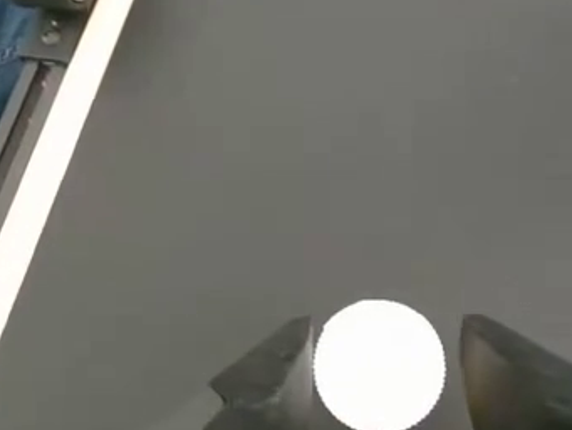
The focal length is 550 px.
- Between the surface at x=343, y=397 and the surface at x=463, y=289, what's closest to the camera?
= surface at x=343, y=397
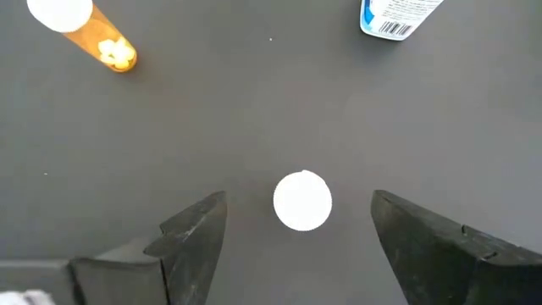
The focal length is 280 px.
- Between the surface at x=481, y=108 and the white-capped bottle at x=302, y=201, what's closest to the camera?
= white-capped bottle at x=302, y=201
